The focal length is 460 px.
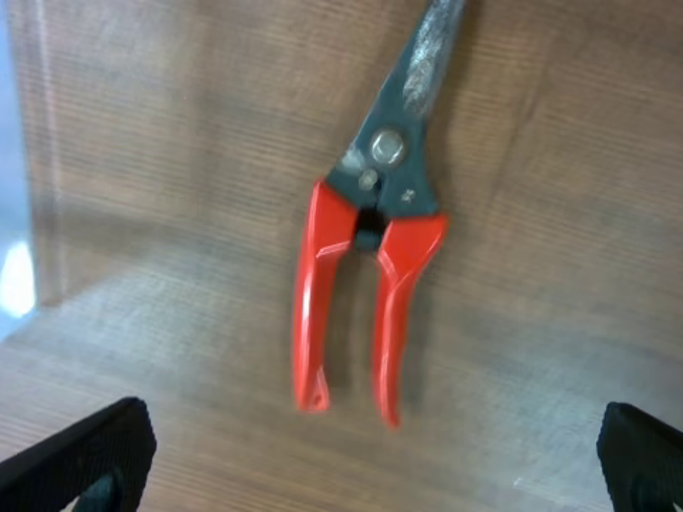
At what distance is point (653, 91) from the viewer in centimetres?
14.7

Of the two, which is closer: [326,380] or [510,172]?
[510,172]

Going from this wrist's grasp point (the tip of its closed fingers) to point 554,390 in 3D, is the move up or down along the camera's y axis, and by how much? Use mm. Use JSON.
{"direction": "down", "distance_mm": 23}

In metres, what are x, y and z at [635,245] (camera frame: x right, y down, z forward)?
(0.110, -0.004, 0.164)

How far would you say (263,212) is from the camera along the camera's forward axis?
188 mm

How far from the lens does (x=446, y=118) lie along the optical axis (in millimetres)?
163

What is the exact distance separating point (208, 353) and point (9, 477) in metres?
0.153

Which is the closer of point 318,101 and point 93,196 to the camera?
point 318,101

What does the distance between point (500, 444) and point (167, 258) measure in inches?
6.63

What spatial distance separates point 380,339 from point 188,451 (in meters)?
0.127

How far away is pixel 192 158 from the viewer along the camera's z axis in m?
0.186

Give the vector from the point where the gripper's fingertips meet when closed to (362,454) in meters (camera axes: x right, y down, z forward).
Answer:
(0.003, 0.060, 0.124)

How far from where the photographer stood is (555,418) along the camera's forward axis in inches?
7.63

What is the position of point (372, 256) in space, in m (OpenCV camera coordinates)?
(0.013, 0.000, 0.185)

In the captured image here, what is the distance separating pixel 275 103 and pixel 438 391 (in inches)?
5.39

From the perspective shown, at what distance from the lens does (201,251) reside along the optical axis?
0.199 metres

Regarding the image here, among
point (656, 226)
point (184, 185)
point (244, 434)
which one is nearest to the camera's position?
point (656, 226)

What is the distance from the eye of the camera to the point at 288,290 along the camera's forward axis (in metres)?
0.198

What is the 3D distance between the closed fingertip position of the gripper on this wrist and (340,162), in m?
0.097

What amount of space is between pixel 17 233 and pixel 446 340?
0.631 ft

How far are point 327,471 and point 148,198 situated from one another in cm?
15.1

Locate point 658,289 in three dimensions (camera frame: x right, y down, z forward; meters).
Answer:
(0.122, 0.013, 0.167)

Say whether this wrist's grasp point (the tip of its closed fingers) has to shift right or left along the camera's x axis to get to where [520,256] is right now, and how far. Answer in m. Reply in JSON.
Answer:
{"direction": "right", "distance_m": 0.062}

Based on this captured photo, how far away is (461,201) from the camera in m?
0.171

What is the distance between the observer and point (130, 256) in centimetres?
20.7

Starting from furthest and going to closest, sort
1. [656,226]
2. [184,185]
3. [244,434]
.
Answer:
[244,434]
[184,185]
[656,226]
